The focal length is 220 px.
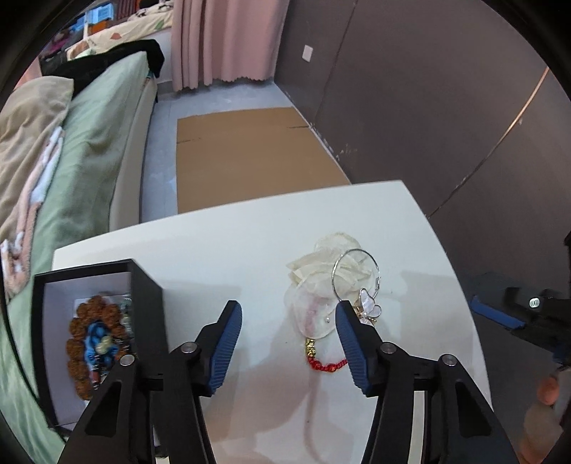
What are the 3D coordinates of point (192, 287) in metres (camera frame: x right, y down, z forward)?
(-0.074, 0.030, 0.157)

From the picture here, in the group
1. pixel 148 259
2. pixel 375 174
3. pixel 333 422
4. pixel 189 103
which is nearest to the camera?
pixel 333 422

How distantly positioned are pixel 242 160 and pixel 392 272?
78.6 cm

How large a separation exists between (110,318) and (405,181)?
2.448 feet

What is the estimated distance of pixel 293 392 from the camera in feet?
0.443

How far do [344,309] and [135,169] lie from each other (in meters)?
0.697

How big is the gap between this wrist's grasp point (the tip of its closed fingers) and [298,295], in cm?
3.9

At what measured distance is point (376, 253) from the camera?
0.655ft

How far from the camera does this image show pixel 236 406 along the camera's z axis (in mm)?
123

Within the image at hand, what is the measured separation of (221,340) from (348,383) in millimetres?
118

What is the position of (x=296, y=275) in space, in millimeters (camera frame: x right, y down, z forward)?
(7, 22, 177)

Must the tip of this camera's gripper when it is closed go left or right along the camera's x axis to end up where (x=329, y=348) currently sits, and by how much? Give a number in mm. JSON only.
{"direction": "right", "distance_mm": 33}

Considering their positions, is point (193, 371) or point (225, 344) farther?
point (225, 344)

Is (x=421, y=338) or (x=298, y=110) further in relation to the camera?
(x=298, y=110)

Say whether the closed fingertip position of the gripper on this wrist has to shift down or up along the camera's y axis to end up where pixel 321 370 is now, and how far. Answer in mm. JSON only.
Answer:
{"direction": "down", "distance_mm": 57}

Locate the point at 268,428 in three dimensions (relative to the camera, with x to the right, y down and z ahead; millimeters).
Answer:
(-14, 130, 119)

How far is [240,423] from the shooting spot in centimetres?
11.7

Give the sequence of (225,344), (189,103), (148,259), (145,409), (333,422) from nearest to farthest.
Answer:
(145,409)
(225,344)
(333,422)
(148,259)
(189,103)

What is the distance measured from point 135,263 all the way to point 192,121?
1.110 metres

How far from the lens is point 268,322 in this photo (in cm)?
15.7

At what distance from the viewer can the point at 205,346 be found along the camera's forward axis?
0.076 meters

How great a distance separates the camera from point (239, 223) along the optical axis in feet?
0.623

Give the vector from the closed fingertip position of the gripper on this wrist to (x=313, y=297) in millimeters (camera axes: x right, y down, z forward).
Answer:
(21, 4, 39)

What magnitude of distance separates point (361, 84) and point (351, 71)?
0.088 meters

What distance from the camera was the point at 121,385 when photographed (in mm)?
46

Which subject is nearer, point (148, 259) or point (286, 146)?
point (148, 259)

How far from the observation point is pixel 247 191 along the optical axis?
75.7cm
